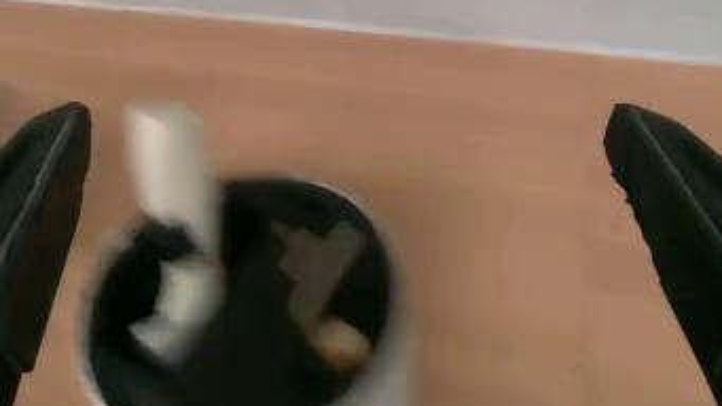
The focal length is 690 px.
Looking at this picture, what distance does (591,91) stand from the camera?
680mm

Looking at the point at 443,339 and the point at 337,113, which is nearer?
the point at 443,339

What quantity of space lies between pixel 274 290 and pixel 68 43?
63.0 cm

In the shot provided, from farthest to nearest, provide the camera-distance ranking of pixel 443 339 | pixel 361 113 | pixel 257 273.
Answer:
pixel 361 113, pixel 443 339, pixel 257 273

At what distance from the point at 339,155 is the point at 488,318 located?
8.86 inches

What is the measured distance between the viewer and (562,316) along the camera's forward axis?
54.2cm

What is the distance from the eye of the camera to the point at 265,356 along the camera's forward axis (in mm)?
311

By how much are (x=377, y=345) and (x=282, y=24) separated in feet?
1.813

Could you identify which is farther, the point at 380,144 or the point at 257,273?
the point at 380,144

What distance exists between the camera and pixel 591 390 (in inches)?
19.72

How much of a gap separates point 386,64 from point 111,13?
36.9cm

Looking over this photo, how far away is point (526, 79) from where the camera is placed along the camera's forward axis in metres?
0.699

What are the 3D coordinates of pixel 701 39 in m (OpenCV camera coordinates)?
(0.315, -0.154, 0.655)

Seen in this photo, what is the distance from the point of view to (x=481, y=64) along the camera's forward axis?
28.15 inches

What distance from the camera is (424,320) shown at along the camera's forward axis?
1.783 ft

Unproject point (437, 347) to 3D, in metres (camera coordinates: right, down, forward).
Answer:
(0.054, 0.106, 0.528)

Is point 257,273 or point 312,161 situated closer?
point 257,273

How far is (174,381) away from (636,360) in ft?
1.132

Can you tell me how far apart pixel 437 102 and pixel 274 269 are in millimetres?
407

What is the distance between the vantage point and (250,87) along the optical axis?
750 millimetres

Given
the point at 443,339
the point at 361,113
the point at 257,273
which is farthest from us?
the point at 361,113

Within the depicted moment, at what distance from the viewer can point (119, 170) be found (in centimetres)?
66.5

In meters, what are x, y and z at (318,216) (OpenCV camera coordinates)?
(-0.023, 0.006, 0.350)
